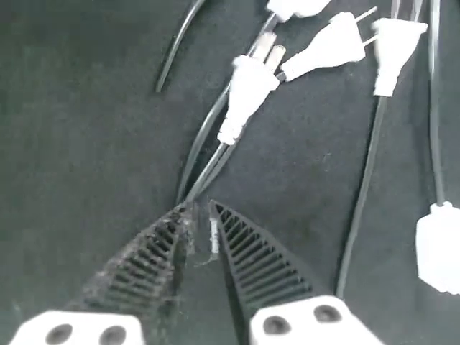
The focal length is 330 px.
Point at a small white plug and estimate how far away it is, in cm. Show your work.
Location: (398, 36)
Edges: (392, 95), (400, 20)
Apparent size = √((400 − 392)² + (95 − 20)²) = 75 px
Physical size ≈ 3.9 cm
Distance from the camera = focal length × physical size ÷ apparent size = 330 × 3.9 ÷ 75 = 17.2 cm
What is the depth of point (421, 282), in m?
0.228
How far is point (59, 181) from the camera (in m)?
0.152
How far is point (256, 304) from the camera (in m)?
0.083
